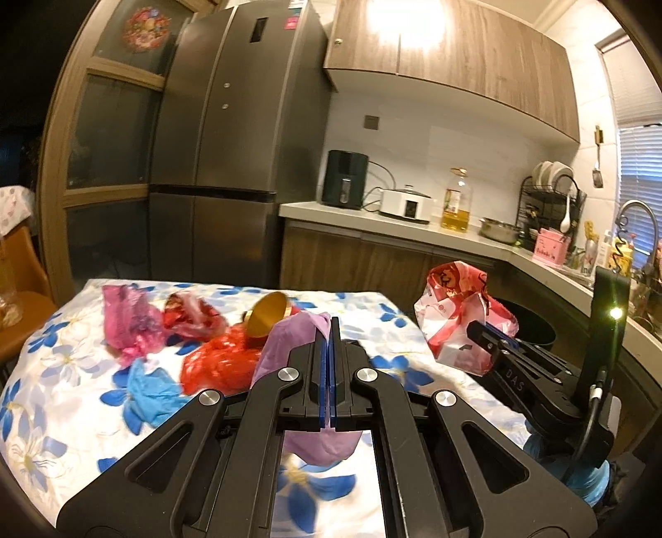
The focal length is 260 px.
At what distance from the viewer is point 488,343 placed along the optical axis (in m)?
0.172

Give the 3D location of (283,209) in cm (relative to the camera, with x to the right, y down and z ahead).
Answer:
(-18.0, -21.9, 99.3)

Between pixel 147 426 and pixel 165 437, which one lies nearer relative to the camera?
pixel 165 437

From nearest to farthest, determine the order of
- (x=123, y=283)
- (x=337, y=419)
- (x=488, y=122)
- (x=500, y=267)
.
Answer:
1. (x=337, y=419)
2. (x=123, y=283)
3. (x=500, y=267)
4. (x=488, y=122)

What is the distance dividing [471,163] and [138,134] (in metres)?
1.893

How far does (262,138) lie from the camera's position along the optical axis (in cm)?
82.2

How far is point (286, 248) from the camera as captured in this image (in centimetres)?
105.9

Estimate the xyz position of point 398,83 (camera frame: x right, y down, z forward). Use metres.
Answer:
(0.366, -0.937, 1.029)

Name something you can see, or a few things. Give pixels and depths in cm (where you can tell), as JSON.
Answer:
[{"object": "fridge", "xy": [232, 166], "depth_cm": 87.0}, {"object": "table", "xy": [62, 397]}, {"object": "blue glove", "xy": [145, 393], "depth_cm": 18.3}, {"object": "orange chair", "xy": [17, 306]}, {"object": "limp purple glove", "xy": [290, 344]}]

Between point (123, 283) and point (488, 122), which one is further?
point (488, 122)

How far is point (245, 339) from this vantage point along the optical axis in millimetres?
275

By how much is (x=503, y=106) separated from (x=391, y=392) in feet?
4.799

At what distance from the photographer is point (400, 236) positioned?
3.077 ft

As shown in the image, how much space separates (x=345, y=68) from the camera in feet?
3.202

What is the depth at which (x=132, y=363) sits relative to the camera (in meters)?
0.226

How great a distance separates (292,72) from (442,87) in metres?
0.750

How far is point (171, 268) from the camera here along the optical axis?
42.15 inches

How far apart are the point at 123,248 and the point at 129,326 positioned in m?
1.089
